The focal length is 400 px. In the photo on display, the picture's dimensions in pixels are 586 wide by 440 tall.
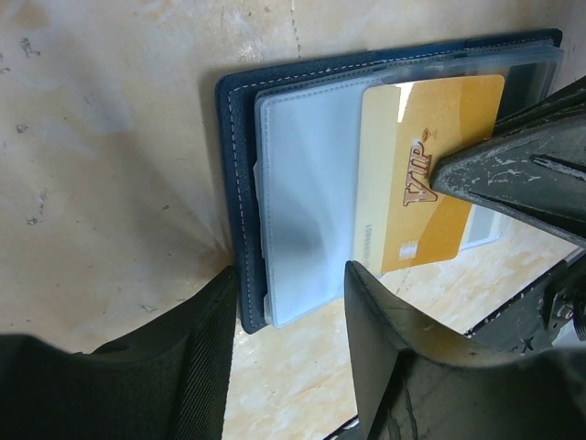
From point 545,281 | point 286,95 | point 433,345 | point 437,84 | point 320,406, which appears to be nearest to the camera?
point 433,345

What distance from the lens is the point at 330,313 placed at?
196 millimetres

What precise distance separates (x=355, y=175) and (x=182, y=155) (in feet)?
0.204

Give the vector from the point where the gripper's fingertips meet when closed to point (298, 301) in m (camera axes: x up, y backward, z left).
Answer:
(-0.014, -0.014, -0.002)

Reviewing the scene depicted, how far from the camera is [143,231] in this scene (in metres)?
0.126

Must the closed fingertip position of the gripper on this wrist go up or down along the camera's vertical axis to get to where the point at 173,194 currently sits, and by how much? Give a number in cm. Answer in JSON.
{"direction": "up", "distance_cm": 2.7}

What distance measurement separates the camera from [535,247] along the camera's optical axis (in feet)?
0.897

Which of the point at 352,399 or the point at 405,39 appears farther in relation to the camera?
the point at 352,399

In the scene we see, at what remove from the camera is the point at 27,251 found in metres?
0.112

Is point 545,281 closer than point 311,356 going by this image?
No

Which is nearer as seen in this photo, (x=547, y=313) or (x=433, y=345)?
(x=433, y=345)

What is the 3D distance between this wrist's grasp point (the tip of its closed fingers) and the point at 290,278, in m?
0.007

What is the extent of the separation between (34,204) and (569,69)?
0.234m

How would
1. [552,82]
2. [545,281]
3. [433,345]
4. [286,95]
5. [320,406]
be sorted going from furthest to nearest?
[545,281]
[320,406]
[552,82]
[286,95]
[433,345]

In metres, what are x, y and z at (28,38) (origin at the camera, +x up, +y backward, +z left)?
(0.041, -0.089, 0.060)

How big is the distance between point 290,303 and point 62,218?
0.089 m

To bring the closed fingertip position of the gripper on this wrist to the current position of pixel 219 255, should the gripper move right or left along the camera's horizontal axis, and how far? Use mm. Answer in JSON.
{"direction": "left", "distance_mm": 27}

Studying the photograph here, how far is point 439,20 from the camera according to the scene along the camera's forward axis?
141 millimetres

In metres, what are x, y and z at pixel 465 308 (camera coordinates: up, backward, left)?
(-0.060, -0.267, -0.117)

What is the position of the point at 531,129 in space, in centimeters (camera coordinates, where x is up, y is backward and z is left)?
(3.2, -14.1, -8.6)

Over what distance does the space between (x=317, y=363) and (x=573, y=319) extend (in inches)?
10.45

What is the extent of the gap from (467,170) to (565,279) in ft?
0.757

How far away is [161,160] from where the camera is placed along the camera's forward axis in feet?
0.386

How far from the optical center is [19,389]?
0.034 meters

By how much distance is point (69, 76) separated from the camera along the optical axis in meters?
0.096

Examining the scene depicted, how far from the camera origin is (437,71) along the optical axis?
14.3 centimetres
